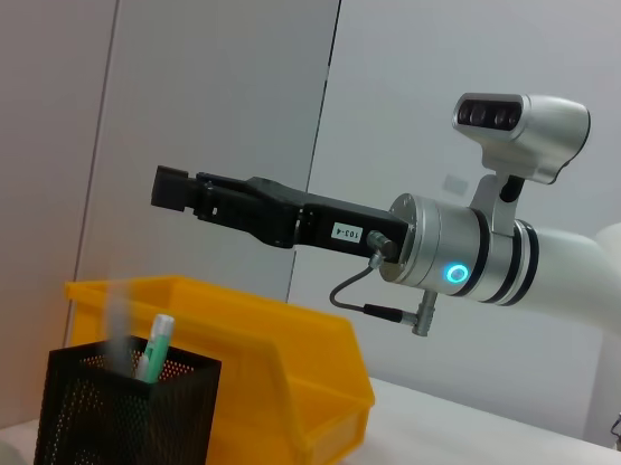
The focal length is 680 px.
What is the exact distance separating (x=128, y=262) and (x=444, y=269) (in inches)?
12.27

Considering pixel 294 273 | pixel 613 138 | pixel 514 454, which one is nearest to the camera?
pixel 514 454

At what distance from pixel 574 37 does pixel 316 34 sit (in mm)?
313

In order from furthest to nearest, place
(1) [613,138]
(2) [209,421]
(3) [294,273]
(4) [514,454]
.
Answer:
(3) [294,273] → (1) [613,138] → (4) [514,454] → (2) [209,421]

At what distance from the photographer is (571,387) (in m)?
0.826

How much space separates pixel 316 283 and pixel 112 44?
0.471m

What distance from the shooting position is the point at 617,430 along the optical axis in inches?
77.89

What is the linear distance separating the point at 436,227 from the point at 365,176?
1.520 ft

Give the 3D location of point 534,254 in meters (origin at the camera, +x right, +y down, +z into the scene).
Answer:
(0.156, 0.015, 0.474)

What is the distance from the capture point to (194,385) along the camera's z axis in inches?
15.62

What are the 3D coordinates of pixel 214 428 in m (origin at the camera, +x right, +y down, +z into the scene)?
(-0.067, 0.138, 0.481)

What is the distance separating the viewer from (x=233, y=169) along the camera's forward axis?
76.3 centimetres

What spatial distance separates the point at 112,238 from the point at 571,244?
1.251ft

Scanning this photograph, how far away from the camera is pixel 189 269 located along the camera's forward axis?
0.725m

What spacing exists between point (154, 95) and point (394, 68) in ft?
1.245

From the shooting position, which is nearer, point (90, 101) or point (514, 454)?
point (90, 101)

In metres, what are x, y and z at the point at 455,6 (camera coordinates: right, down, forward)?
(0.183, -0.285, 0.863)

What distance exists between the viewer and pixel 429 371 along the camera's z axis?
888 millimetres

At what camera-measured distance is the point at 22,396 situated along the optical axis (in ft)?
1.812

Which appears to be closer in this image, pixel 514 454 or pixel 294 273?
pixel 514 454

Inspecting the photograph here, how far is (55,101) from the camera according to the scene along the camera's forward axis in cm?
52.4

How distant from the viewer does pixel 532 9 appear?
0.831 metres
